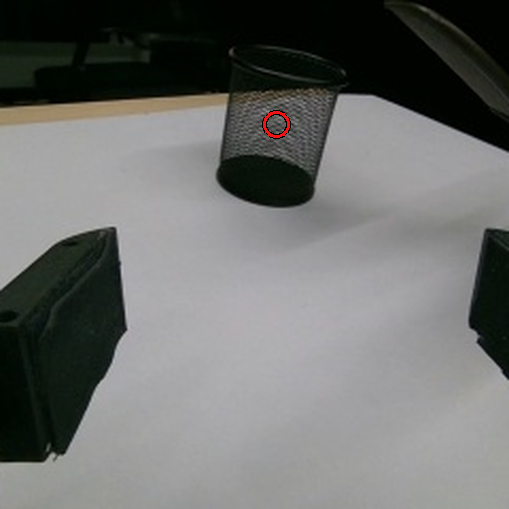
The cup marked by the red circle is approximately 7.7 centimetres in width.
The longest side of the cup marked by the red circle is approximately 12.8 centimetres.
